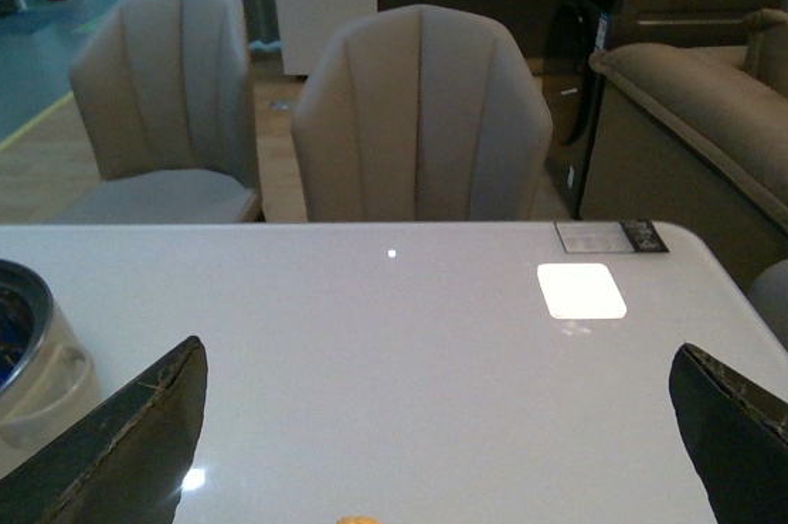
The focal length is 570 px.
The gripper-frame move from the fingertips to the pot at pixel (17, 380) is 0.258 m left, 0.201 m down and 0.197 m forward.
